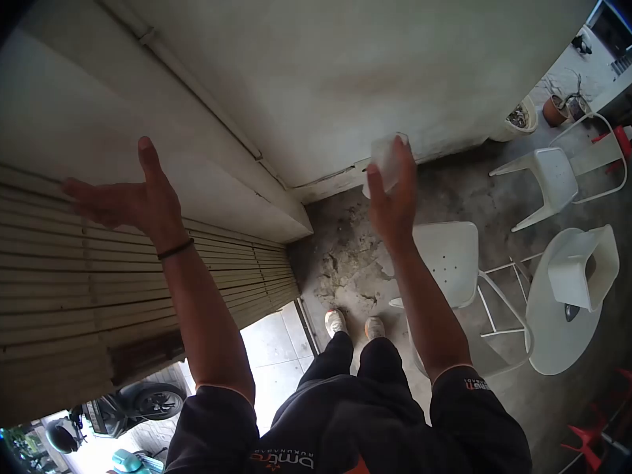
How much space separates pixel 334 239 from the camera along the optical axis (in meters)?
1.448

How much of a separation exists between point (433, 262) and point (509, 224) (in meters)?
0.932

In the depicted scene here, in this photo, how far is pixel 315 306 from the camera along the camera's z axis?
4.583ft

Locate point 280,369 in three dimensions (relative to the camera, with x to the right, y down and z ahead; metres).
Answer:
(-0.229, 0.849, 1.392)

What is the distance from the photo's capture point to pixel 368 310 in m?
1.350

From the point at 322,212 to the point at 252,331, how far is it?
86.0 centimetres

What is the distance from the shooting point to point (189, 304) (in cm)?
27.0

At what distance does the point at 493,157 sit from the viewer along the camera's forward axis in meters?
1.323

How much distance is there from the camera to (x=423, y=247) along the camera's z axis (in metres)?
0.940

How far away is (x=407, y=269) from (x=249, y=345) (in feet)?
4.434

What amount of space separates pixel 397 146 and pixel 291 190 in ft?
2.855

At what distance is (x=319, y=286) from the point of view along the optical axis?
141.8 centimetres

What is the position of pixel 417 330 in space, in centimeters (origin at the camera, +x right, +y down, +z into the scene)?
(16.3, 15.0, 35.0)

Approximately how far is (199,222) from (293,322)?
0.968 m

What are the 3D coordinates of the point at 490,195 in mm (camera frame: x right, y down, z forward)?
(1168, -285, 1317)

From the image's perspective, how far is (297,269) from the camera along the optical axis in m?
1.432

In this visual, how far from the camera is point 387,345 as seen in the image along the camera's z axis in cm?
84.2

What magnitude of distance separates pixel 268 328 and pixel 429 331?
1.259 meters
